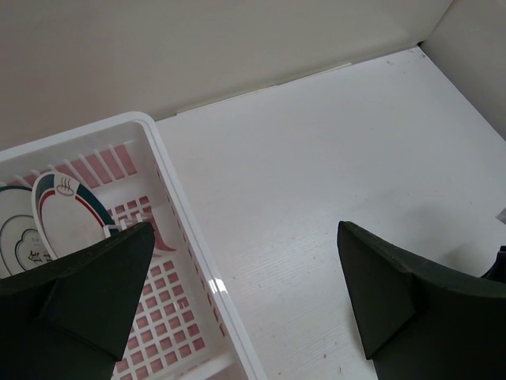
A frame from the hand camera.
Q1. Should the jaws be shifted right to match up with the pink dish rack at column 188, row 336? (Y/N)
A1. N

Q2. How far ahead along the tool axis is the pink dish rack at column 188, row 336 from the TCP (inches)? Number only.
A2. 1.4

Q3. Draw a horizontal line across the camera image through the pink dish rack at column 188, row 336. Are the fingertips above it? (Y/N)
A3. Y

